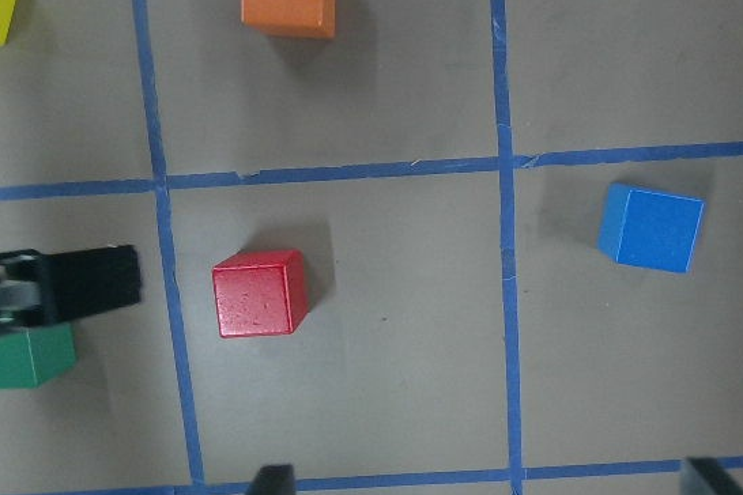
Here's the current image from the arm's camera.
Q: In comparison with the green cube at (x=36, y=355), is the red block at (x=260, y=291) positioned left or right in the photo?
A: right
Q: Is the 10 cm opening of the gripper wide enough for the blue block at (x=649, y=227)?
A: Yes.
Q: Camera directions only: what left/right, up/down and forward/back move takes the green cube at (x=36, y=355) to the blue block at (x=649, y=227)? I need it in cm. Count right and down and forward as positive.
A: (40.2, -8.5, -2.3)
